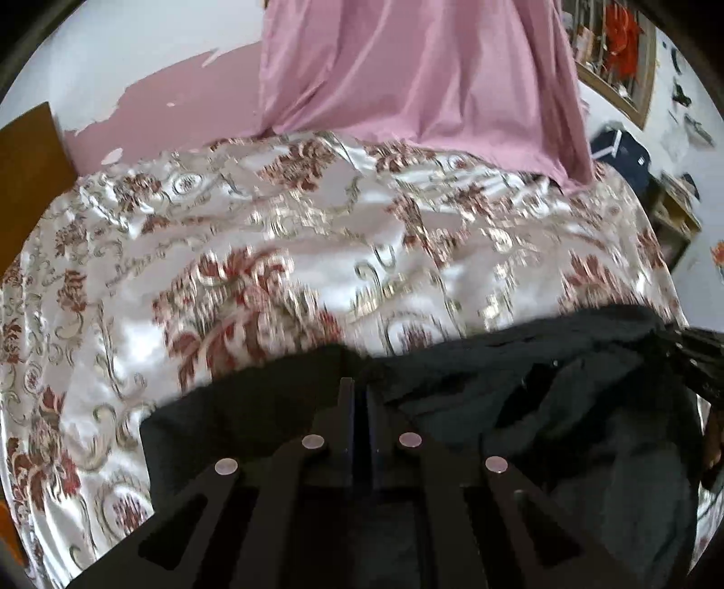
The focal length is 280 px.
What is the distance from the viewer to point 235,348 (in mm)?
191

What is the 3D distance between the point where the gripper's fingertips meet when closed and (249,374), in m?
0.08

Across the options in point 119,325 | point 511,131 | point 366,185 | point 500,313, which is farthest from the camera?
point 511,131

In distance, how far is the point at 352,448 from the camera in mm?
73

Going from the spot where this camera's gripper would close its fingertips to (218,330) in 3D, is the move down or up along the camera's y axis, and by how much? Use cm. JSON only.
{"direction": "up", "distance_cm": 2.3}

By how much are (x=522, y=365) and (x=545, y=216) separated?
0.54 m

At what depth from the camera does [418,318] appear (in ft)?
0.87

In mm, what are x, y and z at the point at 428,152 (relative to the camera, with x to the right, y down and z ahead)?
(169, -389, 567)

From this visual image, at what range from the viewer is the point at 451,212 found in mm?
452

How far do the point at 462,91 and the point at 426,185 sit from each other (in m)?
0.40

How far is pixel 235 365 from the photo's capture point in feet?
0.60

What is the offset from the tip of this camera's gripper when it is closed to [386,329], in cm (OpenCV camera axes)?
(2.6, -2.2, 11.9)

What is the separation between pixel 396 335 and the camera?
25.0 cm

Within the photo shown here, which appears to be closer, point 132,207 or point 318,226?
point 318,226

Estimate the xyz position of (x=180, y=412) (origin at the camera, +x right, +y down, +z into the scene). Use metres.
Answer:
(-0.102, 0.056, 0.131)

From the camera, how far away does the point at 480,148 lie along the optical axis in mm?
686

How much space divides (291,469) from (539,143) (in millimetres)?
1079

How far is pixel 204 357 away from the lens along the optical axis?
0.19m

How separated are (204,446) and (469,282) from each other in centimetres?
30.6

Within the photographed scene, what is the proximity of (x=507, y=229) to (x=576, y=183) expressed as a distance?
69.1 centimetres

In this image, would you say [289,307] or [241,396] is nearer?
[241,396]

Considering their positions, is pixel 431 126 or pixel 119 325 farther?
pixel 431 126

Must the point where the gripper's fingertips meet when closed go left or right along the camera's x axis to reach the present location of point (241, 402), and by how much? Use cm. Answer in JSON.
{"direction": "left", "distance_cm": 6.9}

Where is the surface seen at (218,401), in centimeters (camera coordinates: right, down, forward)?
(-8.3, 5.1, 14.6)

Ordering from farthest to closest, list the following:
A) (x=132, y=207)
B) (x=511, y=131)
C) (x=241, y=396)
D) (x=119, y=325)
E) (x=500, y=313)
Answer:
(x=511, y=131) → (x=132, y=207) → (x=500, y=313) → (x=119, y=325) → (x=241, y=396)

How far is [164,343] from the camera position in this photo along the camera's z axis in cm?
19.3

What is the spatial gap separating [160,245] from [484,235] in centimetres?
42.0
